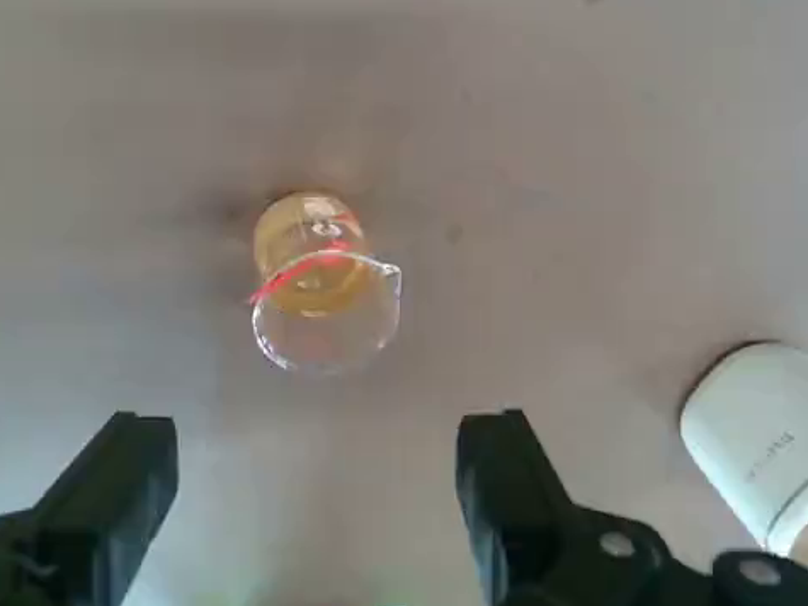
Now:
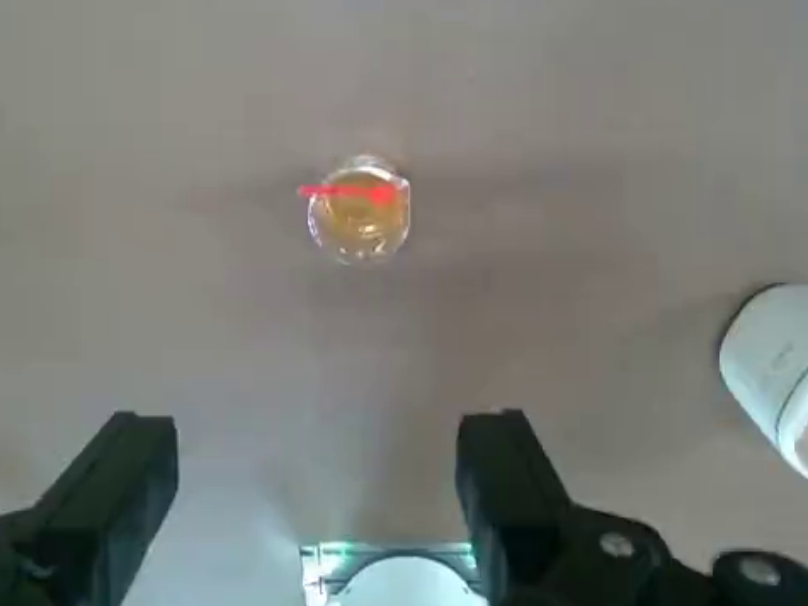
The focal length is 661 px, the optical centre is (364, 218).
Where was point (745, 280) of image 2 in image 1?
[723, 339]
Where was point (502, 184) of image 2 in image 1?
[483, 234]
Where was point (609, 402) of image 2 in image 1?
[562, 464]
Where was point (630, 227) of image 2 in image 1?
[619, 284]
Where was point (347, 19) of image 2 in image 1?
[302, 1]
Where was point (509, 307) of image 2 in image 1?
[470, 372]
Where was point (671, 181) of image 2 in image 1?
[672, 235]
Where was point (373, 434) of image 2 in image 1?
[291, 514]
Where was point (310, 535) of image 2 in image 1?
out of view
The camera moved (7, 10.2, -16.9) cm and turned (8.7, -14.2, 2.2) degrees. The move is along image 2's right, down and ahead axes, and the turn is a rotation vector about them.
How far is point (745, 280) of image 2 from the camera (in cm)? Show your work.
In image 1: (723, 339)
Lens distortion: small
Corrected for the turn = (723, 339) rotated by (-8.7, 14.2, -2.2) degrees = (1007, 462)
Disparity in x = 1007 - 745 = 262 px
Pixels from centre = 1007 - 364 = 643 px
Depth = (focal length · move right - pixels from centre · move ahead) / disparity = (661 · 7 - 643 · (-16.9)) / 262 = (4627 - (-10866.7)) / 262 = 15493.7 / 262 = 59.1 cm
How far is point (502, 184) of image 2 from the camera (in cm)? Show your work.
In image 1: (483, 234)
Lens distortion: small
Corrected for the turn = (483, 234) rotated by (-8.7, 14.2, -2.2) degrees = (670, 333)
Disparity in x = 670 - 502 = 168 px
Pixels from centre = 670 - 364 = 306 px
Depth = (focal length · move right - pixels from centre · move ahead) / disparity = (661 · 7 - 306 · (-16.9)) / 168 = (4627 - (-5171.4)) / 168 = 9798.4 / 168 = 58.3 cm
